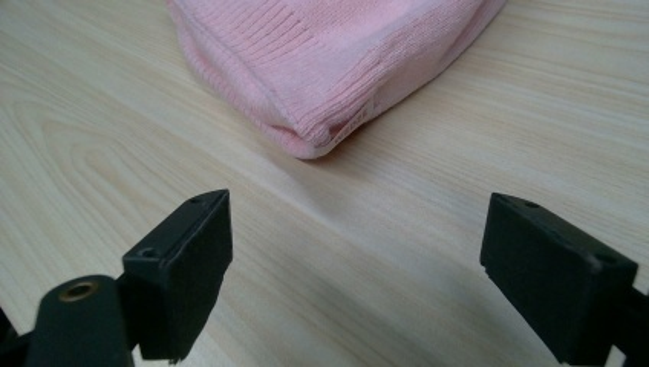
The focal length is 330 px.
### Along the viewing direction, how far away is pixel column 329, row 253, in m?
0.129 m.

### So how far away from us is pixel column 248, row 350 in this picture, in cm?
11.7 cm.

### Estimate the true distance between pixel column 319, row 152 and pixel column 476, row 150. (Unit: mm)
66 mm.

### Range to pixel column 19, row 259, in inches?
6.2 in.

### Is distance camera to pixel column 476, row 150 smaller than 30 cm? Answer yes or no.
Yes.

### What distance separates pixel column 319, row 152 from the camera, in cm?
13.9 cm.

